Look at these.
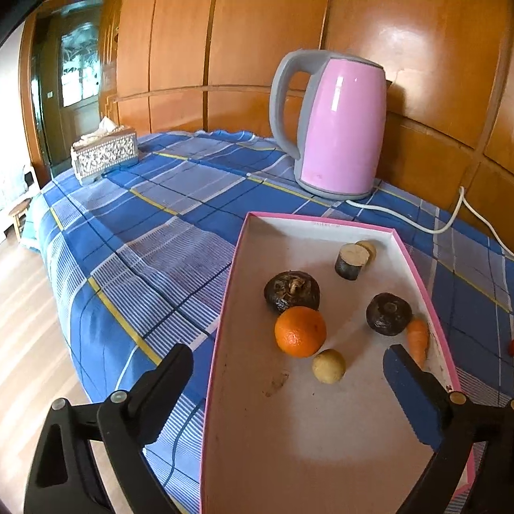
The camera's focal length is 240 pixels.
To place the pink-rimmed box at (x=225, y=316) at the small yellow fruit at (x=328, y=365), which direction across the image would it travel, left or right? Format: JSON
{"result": "right"}
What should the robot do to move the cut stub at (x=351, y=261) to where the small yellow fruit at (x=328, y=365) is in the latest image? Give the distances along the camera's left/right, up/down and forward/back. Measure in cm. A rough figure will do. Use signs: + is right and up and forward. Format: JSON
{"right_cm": -4, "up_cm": -8, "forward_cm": -8}
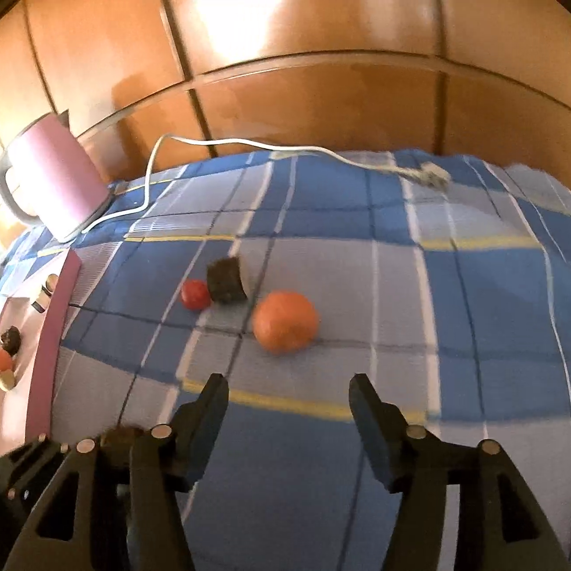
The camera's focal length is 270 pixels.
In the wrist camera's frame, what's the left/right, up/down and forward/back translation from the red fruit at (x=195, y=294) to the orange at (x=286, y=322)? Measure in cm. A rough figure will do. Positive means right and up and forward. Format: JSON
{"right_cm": 7, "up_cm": -2, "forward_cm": -5}
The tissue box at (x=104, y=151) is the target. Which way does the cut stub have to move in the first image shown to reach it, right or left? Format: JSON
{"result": "left"}
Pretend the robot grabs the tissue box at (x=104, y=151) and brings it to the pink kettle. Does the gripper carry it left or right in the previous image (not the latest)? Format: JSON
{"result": "right"}
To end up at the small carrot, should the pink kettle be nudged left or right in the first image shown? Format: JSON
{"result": "right"}
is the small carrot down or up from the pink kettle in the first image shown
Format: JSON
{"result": "down"}
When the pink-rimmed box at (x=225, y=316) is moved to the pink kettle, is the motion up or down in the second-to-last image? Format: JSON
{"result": "up"}
